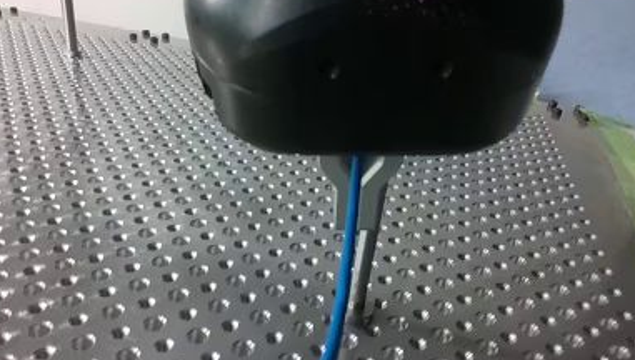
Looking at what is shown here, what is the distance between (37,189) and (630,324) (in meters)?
0.333

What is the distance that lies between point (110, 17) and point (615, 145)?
3.495ft

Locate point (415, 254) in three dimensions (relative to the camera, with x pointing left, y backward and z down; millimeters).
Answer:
(-56, -286, 42)

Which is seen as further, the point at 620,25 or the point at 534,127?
the point at 620,25

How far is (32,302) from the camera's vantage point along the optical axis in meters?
0.219

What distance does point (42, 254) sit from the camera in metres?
0.248

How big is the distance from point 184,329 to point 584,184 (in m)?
0.332

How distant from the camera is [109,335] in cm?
20.6

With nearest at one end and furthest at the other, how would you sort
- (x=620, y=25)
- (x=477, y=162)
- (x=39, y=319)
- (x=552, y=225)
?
1. (x=39, y=319)
2. (x=552, y=225)
3. (x=477, y=162)
4. (x=620, y=25)

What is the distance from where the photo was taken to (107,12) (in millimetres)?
1153

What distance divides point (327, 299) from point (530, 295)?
0.107 meters

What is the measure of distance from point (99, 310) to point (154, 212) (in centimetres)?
8.6

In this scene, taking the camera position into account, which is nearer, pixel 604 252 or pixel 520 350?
pixel 520 350

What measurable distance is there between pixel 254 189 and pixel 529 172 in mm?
228

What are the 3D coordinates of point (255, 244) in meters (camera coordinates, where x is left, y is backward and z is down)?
(0.034, -0.276, 0.035)

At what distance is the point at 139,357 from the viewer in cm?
19.8

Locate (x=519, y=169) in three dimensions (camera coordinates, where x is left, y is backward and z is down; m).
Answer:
(-0.165, -0.415, -0.009)

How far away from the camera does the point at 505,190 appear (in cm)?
37.4

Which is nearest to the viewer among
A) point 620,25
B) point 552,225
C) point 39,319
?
point 39,319

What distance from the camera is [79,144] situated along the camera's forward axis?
368 millimetres

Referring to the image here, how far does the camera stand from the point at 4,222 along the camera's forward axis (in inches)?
10.60

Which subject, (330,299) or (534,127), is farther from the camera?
(534,127)

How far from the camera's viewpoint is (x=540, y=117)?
0.557m
